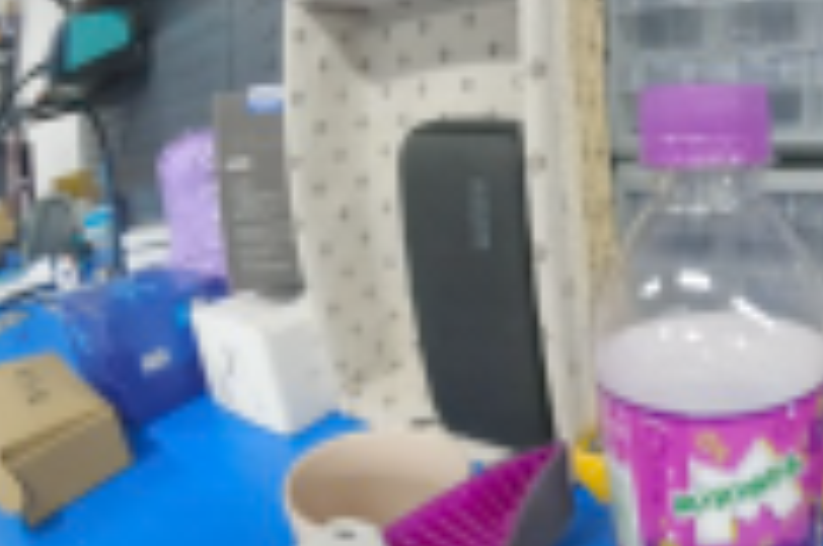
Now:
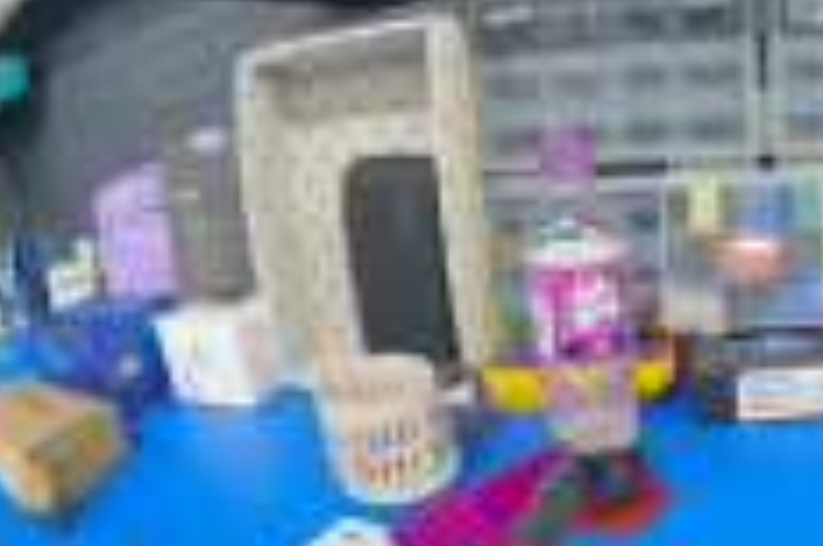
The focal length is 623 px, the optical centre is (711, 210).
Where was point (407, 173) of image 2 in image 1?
[484, 147]
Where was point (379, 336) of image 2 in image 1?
[442, 376]
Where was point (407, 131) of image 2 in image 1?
[507, 87]
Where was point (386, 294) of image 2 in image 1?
[453, 319]
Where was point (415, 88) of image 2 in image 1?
[519, 26]
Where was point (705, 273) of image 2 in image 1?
out of view
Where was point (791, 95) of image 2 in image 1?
out of view
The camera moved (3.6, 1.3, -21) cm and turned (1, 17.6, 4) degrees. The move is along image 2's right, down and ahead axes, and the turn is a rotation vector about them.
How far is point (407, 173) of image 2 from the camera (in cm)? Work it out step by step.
In image 1: (484, 147)
Lens distortion: too large to triangulate
Depth by eye: about 48.8 cm
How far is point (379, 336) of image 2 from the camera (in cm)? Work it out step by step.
In image 1: (442, 376)
Lens distortion: too large to triangulate
Depth by eye: about 51.6 cm
